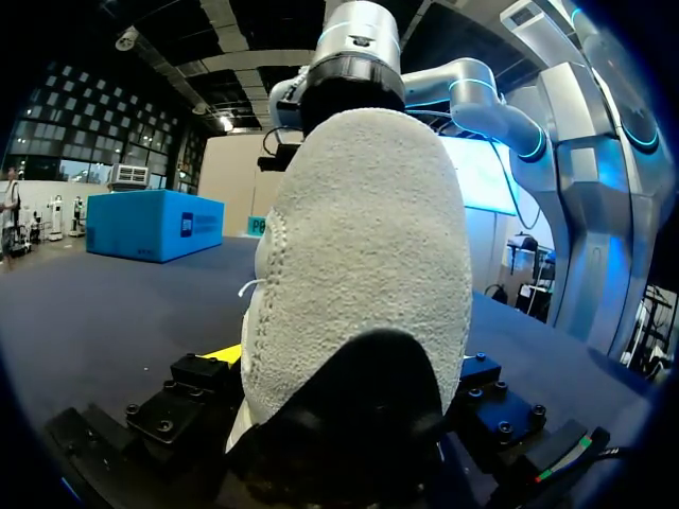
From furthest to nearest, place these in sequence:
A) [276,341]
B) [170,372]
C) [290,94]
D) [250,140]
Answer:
[250,140] > [290,94] > [170,372] > [276,341]

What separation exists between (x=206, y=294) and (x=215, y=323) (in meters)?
0.084

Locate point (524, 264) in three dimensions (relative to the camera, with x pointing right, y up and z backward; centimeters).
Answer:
(226.4, -5.8, -201.8)

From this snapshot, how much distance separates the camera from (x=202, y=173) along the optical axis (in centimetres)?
223.5

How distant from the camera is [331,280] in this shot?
0.217 feet

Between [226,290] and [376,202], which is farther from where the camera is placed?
[226,290]

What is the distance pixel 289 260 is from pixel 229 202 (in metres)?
2.628

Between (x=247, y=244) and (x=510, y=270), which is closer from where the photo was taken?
(x=247, y=244)

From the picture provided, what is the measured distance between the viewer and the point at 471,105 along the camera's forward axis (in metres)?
0.323

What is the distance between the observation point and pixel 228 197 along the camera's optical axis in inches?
90.31

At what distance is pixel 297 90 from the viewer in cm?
17.1

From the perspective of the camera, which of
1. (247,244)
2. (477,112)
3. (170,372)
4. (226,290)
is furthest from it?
(247,244)

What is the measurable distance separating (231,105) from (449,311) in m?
6.602

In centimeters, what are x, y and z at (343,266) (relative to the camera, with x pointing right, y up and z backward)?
(0.2, -0.2, -6.7)

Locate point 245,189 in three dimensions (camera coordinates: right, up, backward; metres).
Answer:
(-1.033, 0.793, -2.289)

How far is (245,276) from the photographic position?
1.149ft

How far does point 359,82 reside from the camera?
93 mm

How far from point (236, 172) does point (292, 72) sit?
3342 mm

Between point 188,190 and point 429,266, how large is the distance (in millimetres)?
6409

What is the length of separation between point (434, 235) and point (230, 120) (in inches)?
267.66

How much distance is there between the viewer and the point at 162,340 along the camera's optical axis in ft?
0.413

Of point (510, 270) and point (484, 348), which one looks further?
point (510, 270)

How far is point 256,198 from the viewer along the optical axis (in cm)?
230.6
